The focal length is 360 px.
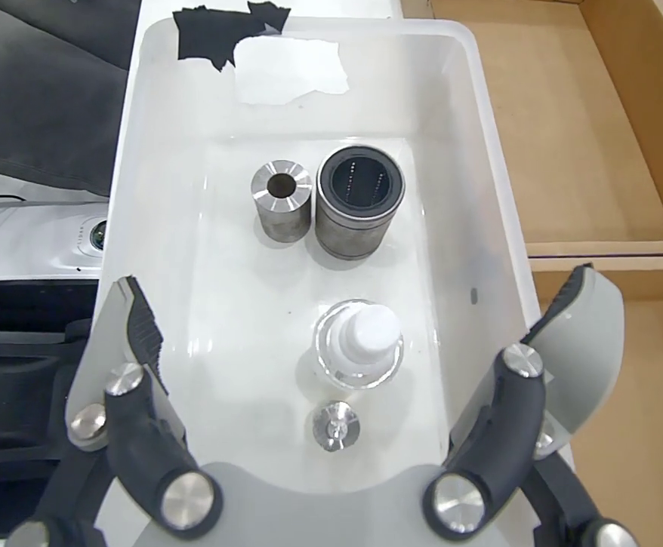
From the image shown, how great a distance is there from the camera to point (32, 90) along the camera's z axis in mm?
423

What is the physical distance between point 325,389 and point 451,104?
20.7 cm

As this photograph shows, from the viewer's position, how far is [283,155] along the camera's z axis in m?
0.291

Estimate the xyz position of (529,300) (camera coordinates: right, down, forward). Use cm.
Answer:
(8.9, 1.2, 16.0)

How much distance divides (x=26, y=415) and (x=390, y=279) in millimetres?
566

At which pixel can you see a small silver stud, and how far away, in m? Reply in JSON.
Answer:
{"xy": [334, 425], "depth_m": 0.188}

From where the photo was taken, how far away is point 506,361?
0.084 metres

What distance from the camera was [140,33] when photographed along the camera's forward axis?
0.328m

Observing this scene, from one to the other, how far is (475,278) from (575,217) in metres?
0.147

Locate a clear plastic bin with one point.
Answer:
(490, 136)

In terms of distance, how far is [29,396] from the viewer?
0.512 meters

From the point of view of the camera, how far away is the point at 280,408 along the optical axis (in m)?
0.239

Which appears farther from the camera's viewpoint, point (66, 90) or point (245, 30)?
point (66, 90)

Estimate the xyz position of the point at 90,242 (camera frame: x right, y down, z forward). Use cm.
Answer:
(-34.4, -4.4, 51.0)

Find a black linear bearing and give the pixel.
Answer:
(360, 202)

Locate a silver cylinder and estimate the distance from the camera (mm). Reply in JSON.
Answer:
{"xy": [279, 198], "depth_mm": 224}

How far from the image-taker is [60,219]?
0.520 metres

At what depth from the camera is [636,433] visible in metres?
0.236

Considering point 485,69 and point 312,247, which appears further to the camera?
point 485,69

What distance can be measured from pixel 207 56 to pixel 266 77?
3.9cm
